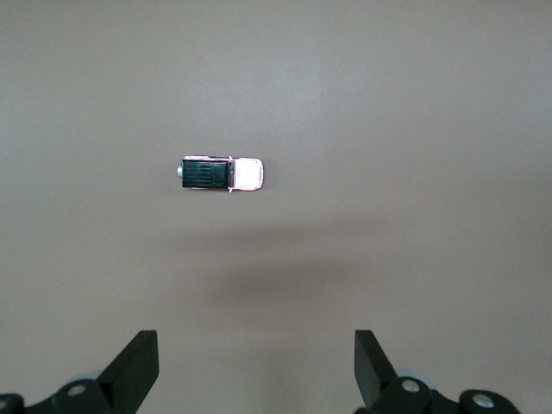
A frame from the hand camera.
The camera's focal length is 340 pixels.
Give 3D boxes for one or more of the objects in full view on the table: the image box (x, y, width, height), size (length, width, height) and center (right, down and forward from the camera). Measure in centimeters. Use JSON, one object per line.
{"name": "pink toy car", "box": [177, 155, 86, 37], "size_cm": [12.9, 5.2, 3.6], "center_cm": [-8.7, -5.4, 53.5]}

